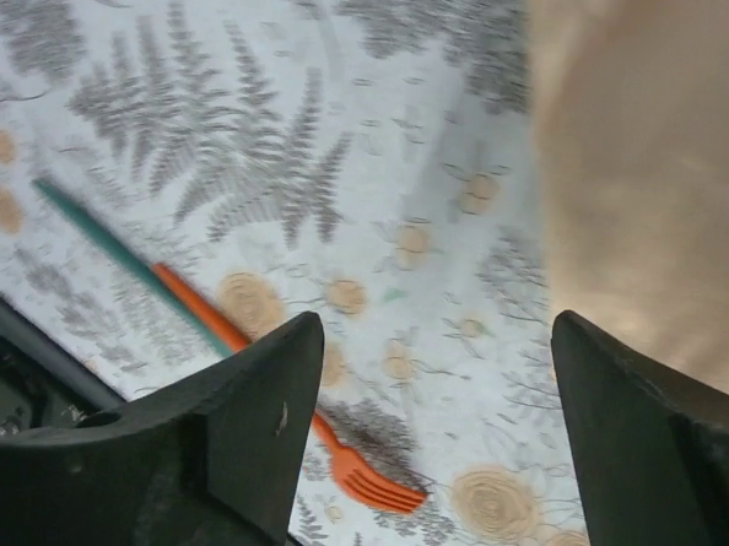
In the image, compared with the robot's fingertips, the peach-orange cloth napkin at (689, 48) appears higher.
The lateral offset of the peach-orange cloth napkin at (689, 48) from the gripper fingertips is 7.7cm to the right.
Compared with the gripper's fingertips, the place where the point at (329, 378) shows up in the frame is lower.
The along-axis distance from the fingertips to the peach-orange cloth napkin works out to 7.1cm.
